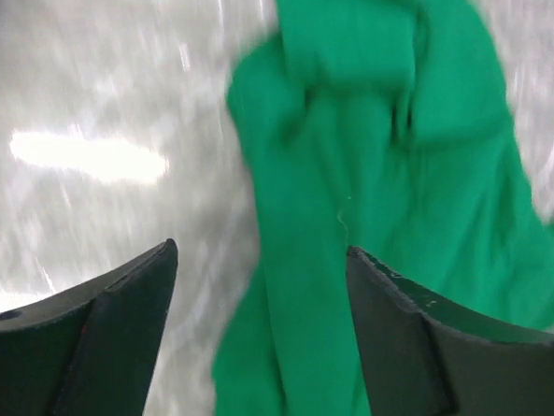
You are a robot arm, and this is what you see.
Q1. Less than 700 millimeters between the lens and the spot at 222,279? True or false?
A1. true

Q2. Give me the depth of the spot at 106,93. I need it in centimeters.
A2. 25.5 centimeters

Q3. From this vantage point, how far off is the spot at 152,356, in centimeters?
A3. 12.4 centimeters

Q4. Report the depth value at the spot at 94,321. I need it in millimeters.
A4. 83 millimeters

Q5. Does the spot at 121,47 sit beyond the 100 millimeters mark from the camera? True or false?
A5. true

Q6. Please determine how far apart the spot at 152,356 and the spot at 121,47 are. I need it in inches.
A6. 8.8 inches

